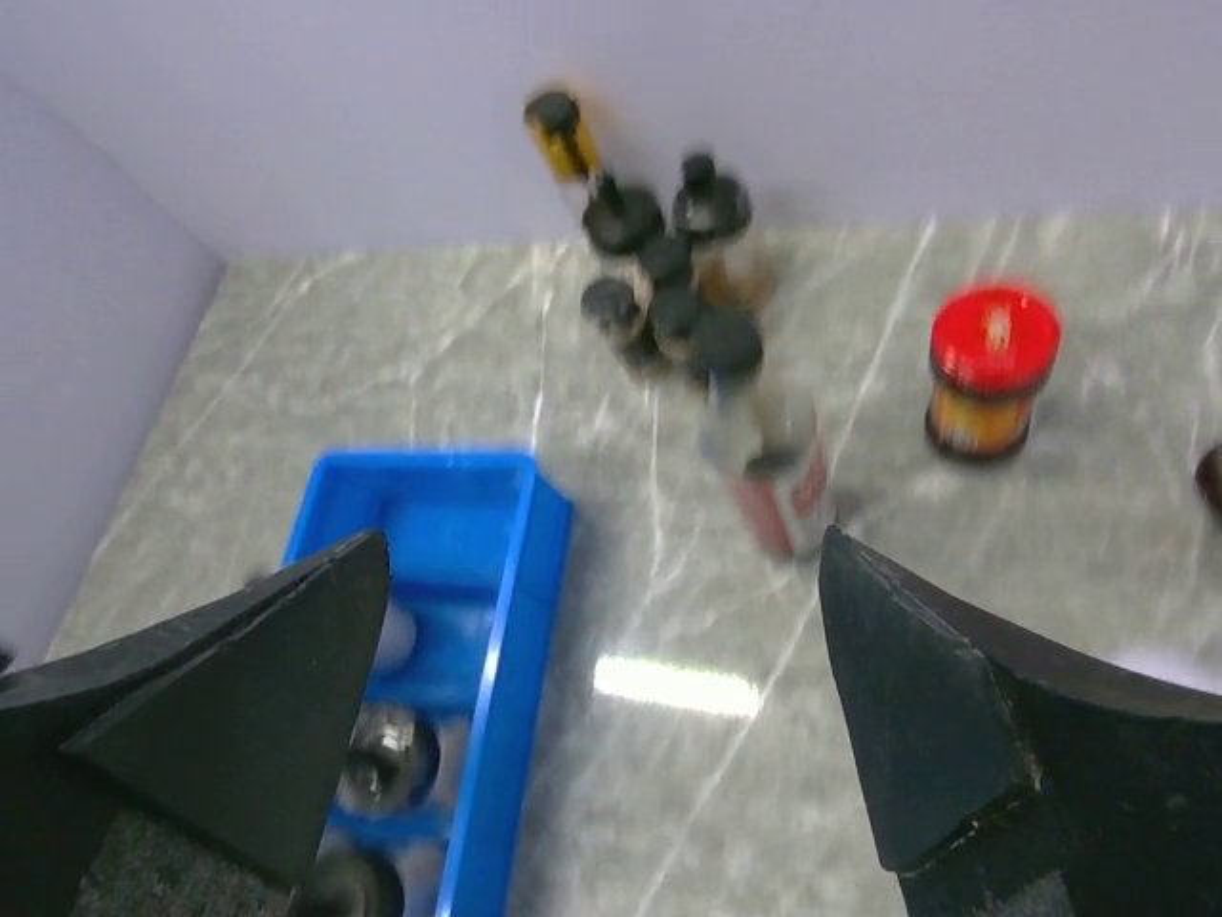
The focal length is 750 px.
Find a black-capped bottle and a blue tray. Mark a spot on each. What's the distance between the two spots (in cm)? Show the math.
Black-capped bottle: at (711, 211), depth ≈ 54.0 cm
Blue tray: at (478, 524), depth ≈ 62.1 cm
Offset in the image plane ≈ 29.6 cm
Depth offset = 62.1 - 54.0 = 8.1 cm
Straight-line distance = sqrt(offset in the image plane^2 + depth offset^2) = sqrt(29.6^2 + 8.1^2) = 30.7 cm
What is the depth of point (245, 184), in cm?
76.1
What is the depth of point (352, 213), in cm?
76.6
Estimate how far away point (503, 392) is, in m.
0.676
